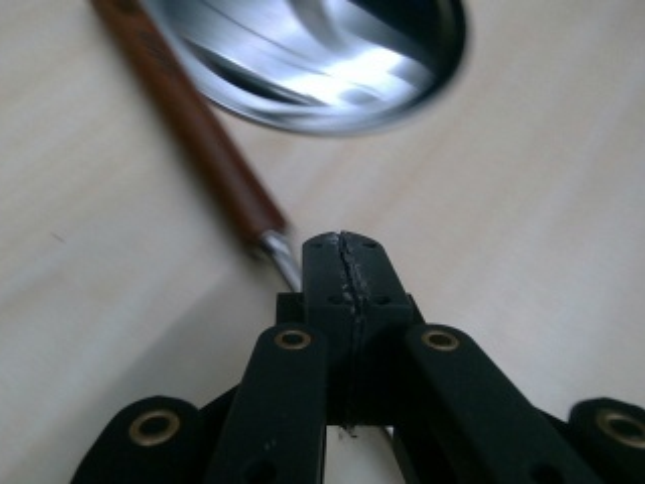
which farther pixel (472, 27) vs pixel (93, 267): Pixel (472, 27)
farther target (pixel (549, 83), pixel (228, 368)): Pixel (549, 83)
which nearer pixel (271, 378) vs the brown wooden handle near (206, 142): Pixel (271, 378)
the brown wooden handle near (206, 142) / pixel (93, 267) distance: 6 centimetres
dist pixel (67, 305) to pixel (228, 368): 5 centimetres
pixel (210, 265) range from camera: 15 centimetres
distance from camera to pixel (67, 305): 13 centimetres
